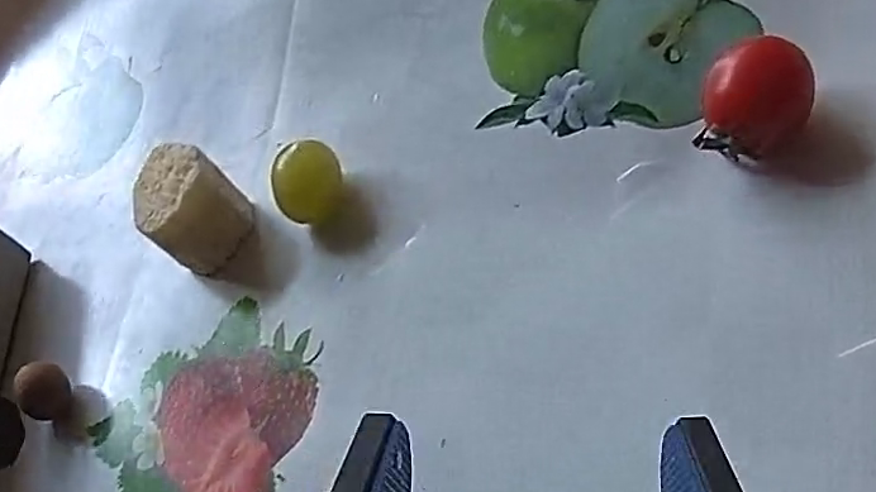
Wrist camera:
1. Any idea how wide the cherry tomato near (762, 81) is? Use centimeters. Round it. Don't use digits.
three centimetres
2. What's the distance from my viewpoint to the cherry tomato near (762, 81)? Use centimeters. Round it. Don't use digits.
nineteen centimetres
